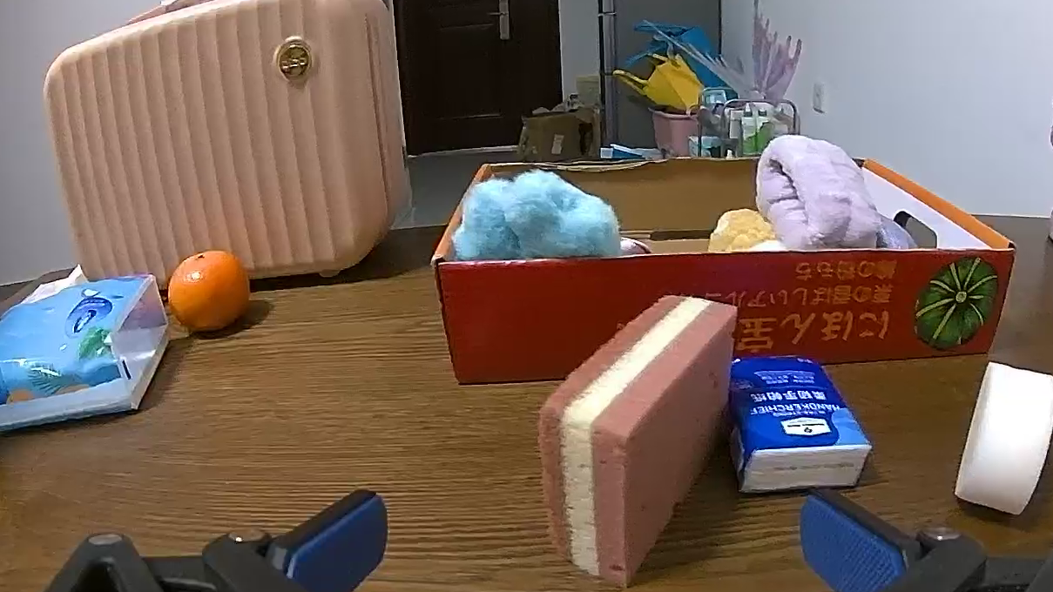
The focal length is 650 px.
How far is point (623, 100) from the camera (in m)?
2.880
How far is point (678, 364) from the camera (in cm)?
22.0
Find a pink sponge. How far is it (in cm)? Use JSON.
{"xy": [631, 431], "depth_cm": 19.0}
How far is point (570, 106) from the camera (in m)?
4.438
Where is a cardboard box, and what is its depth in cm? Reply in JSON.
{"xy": [519, 321], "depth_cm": 32.5}
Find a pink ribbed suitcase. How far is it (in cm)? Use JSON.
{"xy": [239, 117], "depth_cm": 40.9}
